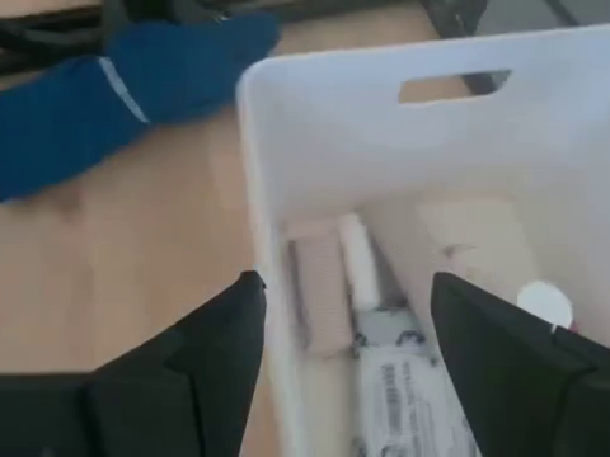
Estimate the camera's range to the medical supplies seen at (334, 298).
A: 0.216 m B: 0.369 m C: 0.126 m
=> B: 0.369 m
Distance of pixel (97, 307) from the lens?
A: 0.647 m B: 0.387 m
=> B: 0.387 m
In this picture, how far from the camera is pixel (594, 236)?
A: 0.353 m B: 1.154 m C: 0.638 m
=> A: 0.353 m
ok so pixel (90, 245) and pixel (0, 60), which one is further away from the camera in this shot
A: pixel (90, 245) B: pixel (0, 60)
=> B: pixel (0, 60)
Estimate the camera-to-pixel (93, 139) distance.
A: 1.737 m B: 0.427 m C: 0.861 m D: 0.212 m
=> B: 0.427 m
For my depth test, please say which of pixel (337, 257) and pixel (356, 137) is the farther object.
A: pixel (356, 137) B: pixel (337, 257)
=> B: pixel (337, 257)
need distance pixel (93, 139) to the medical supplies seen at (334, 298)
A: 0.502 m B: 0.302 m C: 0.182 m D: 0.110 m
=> B: 0.302 m
